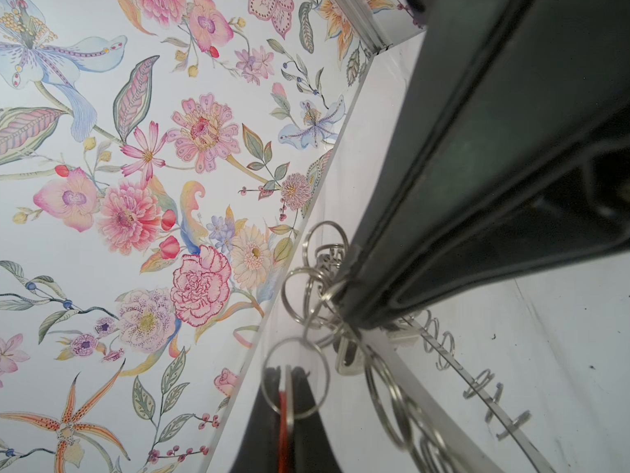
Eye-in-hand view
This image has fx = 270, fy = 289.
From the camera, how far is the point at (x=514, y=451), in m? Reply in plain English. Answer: In camera coordinates, the point at (x=514, y=451) has a depth of 0.296 m.
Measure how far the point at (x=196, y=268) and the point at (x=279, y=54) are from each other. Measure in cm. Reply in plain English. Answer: Taking depth into account, the point at (x=196, y=268) and the point at (x=279, y=54) are 50.6 cm apart.
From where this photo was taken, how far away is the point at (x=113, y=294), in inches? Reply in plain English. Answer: The depth of the point at (x=113, y=294) is 18.5 in.
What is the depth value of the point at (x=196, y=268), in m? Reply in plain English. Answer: The point at (x=196, y=268) sits 0.565 m from the camera.
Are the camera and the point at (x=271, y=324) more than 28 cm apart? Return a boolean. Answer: true
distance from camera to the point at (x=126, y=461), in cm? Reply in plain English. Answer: Along the camera's viewing axis, the point at (x=126, y=461) is 50.7 cm out.
